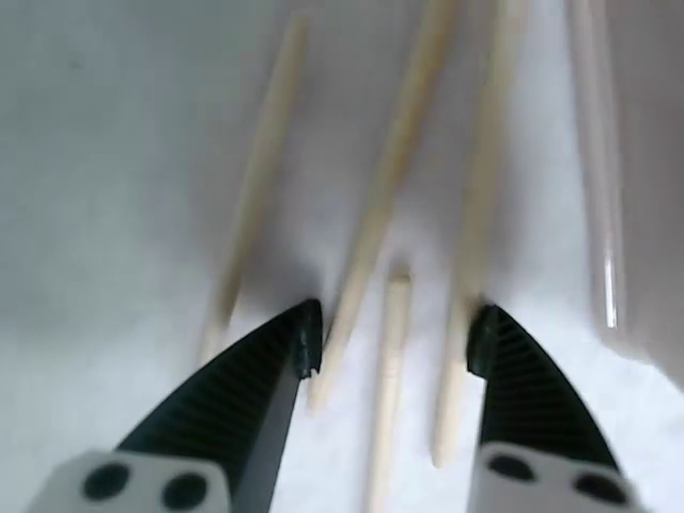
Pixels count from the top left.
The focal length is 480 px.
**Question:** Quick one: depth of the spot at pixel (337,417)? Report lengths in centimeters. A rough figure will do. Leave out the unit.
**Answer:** 13

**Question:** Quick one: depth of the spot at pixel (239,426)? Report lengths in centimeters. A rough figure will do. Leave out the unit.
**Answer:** 9

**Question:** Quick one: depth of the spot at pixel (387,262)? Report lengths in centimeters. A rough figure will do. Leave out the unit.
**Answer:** 12

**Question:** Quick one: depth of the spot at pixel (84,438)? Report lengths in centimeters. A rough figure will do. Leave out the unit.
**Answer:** 13

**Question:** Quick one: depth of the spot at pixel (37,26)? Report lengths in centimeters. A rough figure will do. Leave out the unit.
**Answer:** 10

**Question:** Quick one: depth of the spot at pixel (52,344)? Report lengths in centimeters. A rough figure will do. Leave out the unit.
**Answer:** 12

